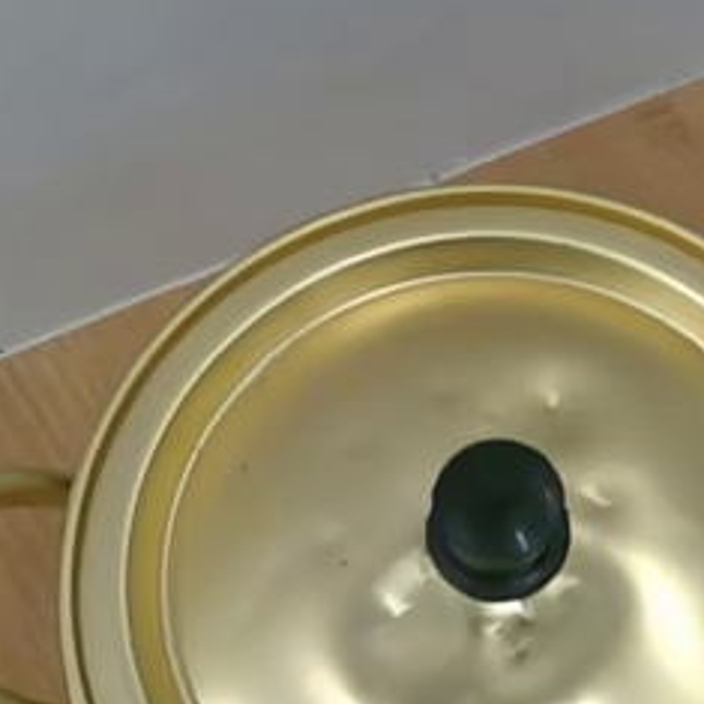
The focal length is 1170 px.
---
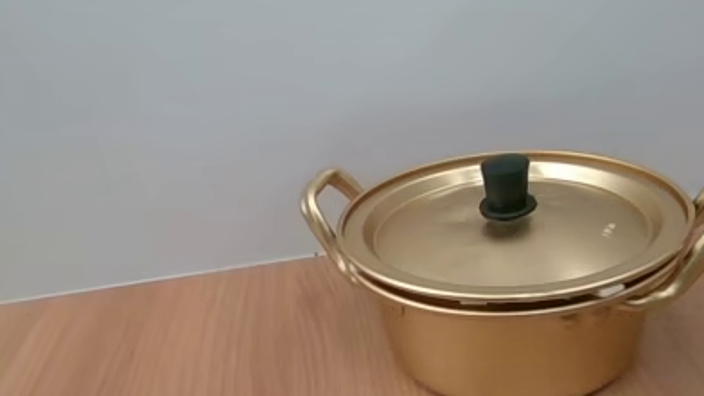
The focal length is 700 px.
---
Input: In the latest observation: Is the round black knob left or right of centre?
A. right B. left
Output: A
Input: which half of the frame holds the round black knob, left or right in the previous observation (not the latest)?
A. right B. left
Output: A
